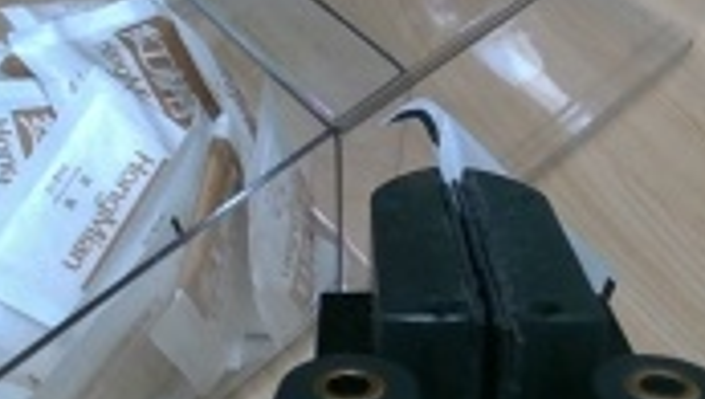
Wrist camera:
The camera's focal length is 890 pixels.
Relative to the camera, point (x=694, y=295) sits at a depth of 28.8 centimeters.
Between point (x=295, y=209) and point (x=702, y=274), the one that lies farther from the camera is point (x=702, y=274).
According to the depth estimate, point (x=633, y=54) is 30.5 centimeters from the camera.
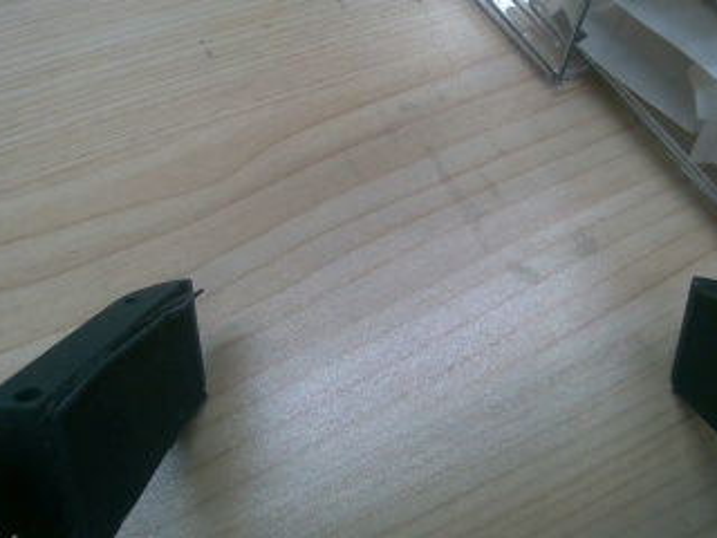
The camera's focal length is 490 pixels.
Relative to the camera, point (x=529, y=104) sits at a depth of 12.9 centimeters.
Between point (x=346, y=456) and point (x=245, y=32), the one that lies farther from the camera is point (x=245, y=32).
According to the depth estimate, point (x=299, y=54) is 14.0 centimeters from the camera.
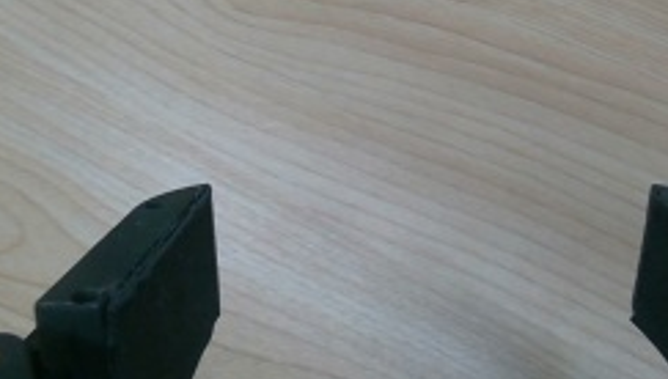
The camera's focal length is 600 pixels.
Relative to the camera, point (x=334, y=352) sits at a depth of 13.8 centimeters.
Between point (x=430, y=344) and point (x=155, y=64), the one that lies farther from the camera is point (x=155, y=64).
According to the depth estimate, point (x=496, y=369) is 13.3 centimeters from the camera.
